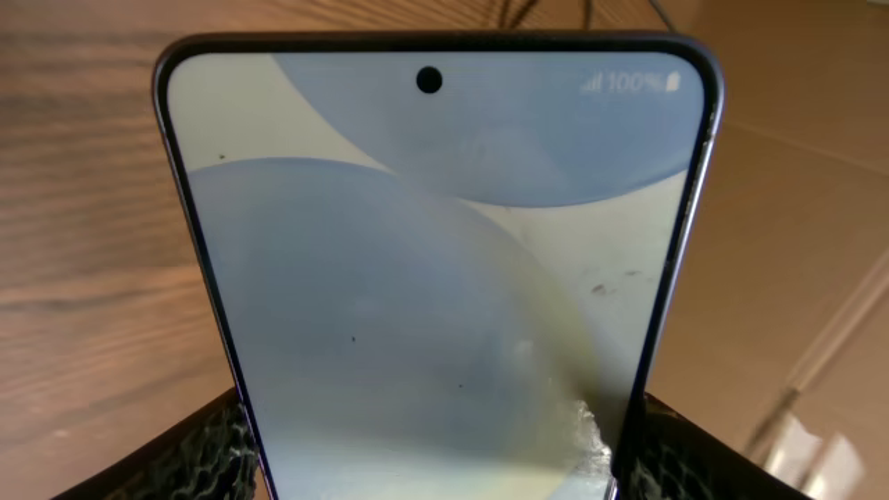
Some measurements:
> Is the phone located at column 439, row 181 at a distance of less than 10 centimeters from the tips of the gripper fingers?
yes
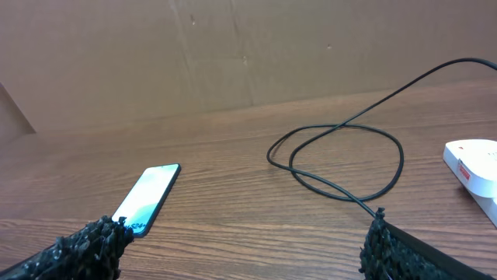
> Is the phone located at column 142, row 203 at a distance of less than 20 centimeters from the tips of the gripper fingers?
no
